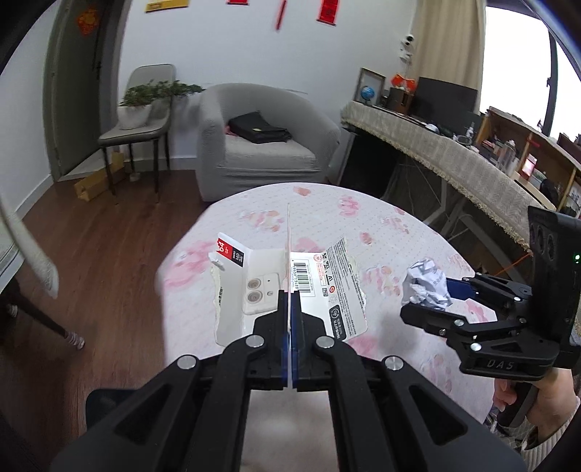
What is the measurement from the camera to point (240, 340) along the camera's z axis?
0.077 m

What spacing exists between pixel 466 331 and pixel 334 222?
0.261 metres

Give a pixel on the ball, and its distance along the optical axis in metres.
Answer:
(426, 285), 0.147 metres

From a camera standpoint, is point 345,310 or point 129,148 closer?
point 345,310

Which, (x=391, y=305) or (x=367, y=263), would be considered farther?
(x=367, y=263)

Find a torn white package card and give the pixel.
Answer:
[290,287]

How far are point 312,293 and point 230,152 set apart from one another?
37.18 inches

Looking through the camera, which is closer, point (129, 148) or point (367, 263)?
point (367, 263)

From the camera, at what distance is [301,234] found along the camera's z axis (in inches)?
11.92

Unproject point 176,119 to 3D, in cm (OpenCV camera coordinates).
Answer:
(-78.5, -85.3, 125.6)

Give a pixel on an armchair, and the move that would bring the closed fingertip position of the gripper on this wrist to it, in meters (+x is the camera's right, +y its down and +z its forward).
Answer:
(261, 145), offset (-0.139, -0.527, 0.950)

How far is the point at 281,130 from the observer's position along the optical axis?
3.844ft

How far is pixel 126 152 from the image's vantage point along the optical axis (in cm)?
125.8

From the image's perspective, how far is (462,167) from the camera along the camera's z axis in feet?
2.253

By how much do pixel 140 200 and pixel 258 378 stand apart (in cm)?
142.1

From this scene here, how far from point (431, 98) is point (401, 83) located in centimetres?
33.2

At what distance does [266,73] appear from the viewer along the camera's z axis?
3.942ft

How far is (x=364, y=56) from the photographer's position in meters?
1.188

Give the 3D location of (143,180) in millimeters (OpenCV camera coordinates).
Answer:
(-1031, -425, 1307)

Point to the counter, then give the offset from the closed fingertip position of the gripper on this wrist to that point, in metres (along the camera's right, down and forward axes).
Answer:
(399, 232), offset (0.196, -0.049, 0.230)

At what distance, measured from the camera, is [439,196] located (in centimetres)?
120.9
